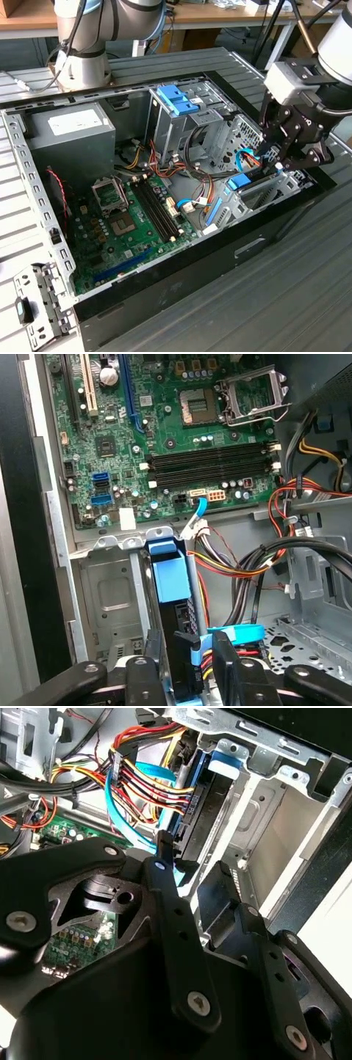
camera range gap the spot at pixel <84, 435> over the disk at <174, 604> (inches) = 5
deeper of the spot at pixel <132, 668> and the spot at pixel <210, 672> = spot at pixel <210, 672>
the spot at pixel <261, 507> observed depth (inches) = 14
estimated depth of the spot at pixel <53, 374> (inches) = 12
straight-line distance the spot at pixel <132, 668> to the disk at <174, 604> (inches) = 4
